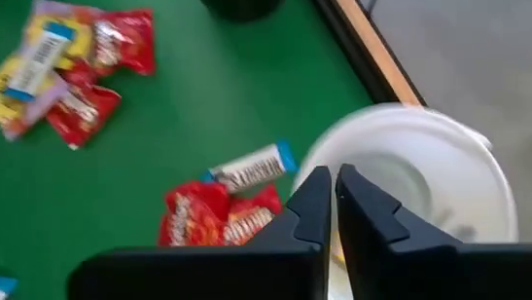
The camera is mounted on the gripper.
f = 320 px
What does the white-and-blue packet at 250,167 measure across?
around 3.3 cm
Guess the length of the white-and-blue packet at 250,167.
around 7.7 cm
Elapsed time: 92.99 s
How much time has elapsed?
92.99 s
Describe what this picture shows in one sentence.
A dark gripper is over a white round container at the edge of a green surface, with small red, yellow and white-and-blue packets lying on the surface.
